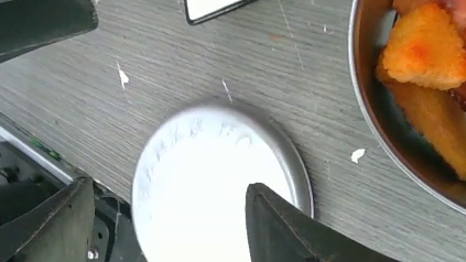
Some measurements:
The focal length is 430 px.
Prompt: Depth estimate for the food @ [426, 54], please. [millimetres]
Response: It's roughly 162 millimetres from the lens.

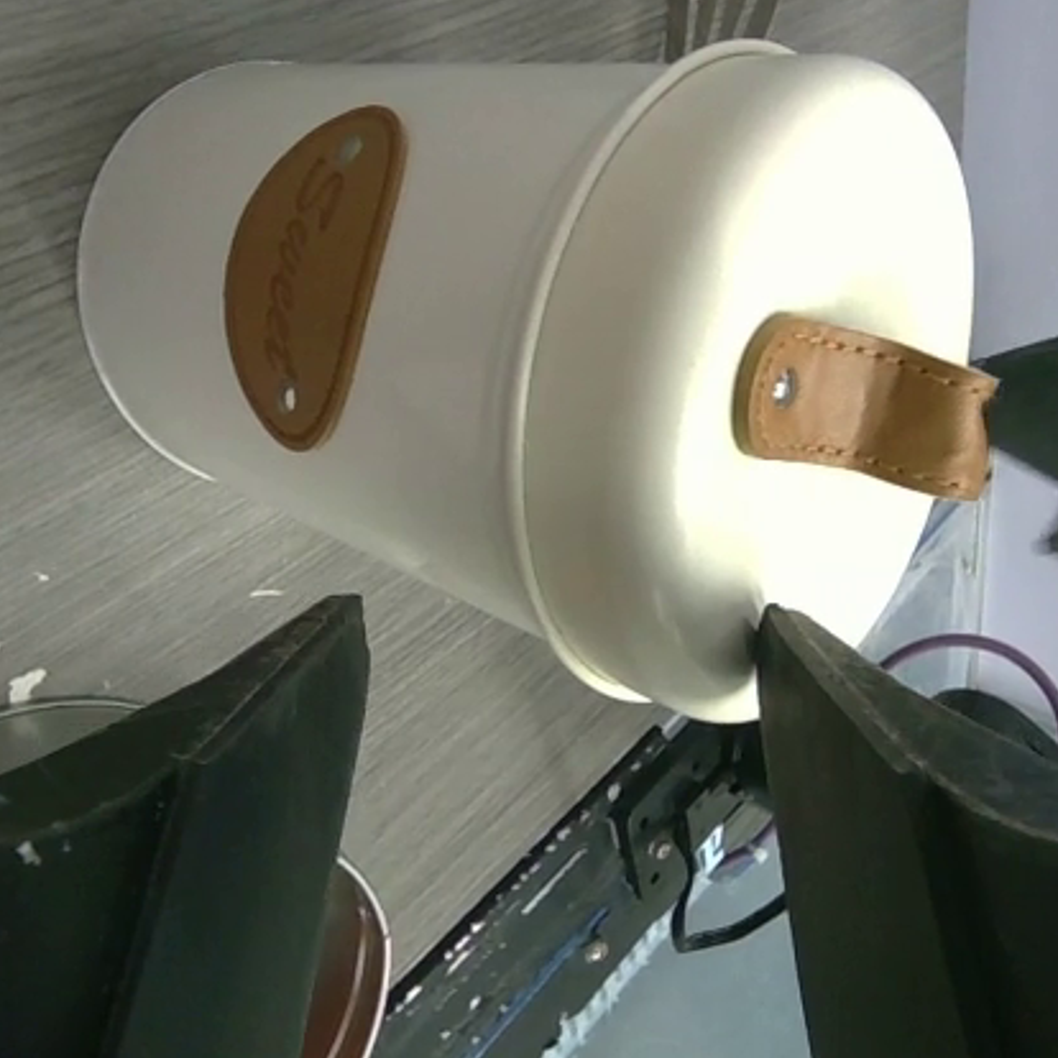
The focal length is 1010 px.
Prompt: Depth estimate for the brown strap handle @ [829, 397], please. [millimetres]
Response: It's roughly 129 millimetres from the lens.

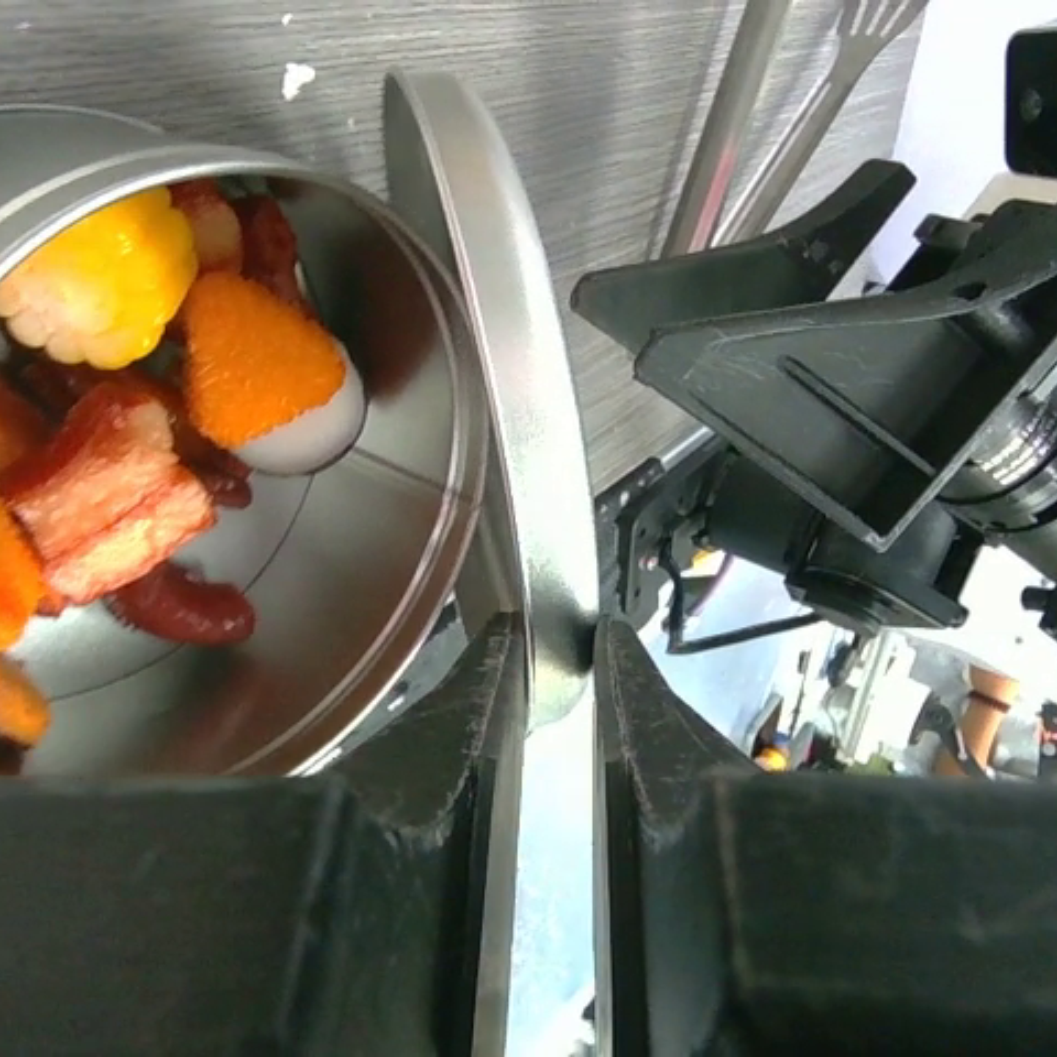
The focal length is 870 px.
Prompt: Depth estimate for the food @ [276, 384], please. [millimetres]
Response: It's roughly 176 millimetres from the lens.

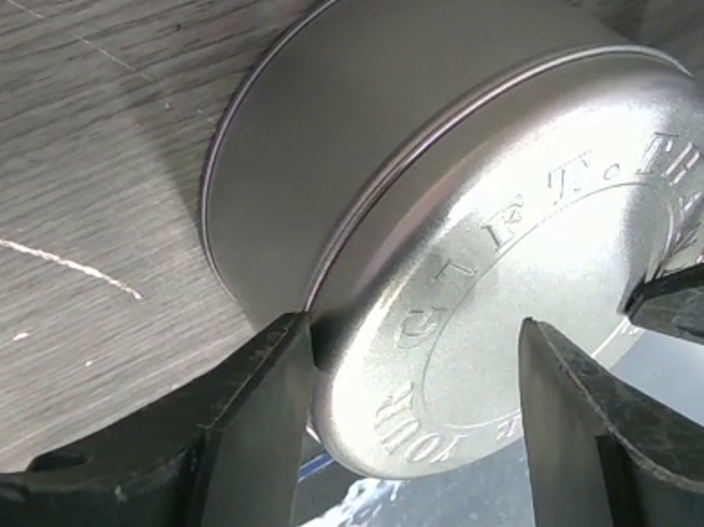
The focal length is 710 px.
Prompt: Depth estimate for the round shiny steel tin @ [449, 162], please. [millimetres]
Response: It's roughly 137 millimetres from the lens.

